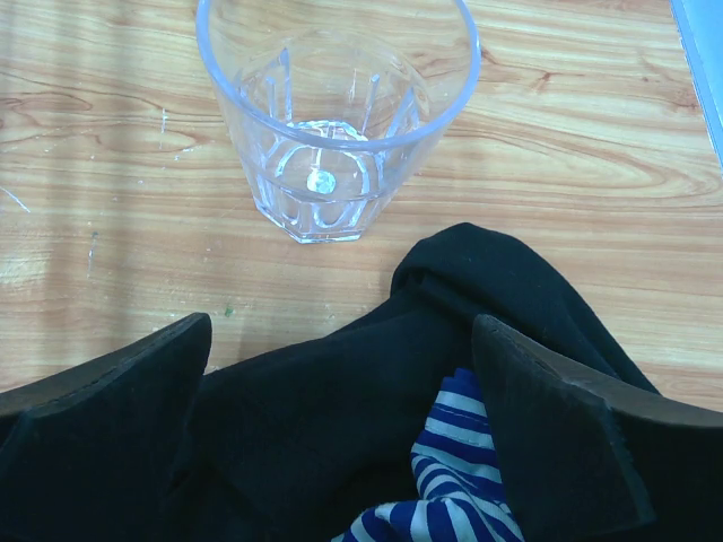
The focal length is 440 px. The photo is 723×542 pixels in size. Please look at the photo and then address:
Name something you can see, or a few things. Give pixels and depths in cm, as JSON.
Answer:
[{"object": "blue-and-white striped cloth", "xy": [463, 487], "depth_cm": 11.4}, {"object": "black cloth", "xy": [339, 384], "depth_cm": 14.5}]

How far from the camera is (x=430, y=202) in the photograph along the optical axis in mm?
216

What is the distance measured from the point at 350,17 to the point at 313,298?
12.9 centimetres

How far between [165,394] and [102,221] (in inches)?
4.27

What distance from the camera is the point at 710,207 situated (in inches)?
9.53

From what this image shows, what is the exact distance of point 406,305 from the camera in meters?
0.17

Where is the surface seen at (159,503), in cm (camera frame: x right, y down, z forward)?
(-5.2, 6.1, 11.3)

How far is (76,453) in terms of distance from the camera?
0.260 ft

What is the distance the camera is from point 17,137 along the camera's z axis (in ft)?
0.64

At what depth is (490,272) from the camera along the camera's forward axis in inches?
6.34

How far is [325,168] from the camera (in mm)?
130

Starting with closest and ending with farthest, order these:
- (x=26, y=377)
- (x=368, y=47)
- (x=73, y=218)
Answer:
1. (x=26, y=377)
2. (x=73, y=218)
3. (x=368, y=47)

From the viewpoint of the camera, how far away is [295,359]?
0.15 meters

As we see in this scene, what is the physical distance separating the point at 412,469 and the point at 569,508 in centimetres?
5.4

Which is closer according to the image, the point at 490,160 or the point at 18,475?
the point at 18,475

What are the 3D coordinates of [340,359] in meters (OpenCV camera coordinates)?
(-0.006, 0.031, 0.151)

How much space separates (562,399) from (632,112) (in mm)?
242

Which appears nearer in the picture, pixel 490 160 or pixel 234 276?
pixel 234 276
